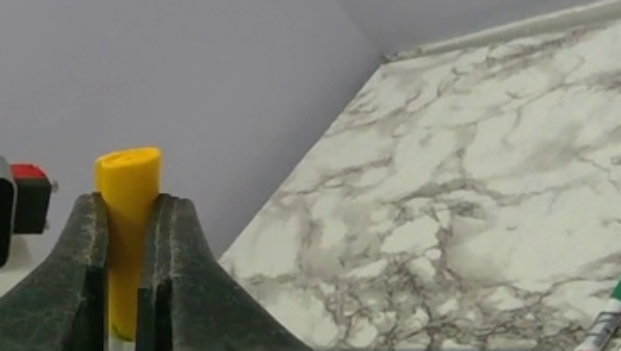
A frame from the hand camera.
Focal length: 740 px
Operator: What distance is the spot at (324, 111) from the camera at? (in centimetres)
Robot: 93.8 centimetres
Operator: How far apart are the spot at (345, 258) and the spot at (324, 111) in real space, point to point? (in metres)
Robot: 0.321 metres
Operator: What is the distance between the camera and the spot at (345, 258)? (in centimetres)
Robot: 65.5 centimetres
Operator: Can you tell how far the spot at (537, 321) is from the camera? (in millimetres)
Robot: 470 millimetres
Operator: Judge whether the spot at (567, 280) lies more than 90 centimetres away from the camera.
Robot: no
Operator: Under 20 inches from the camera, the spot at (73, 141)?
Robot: no
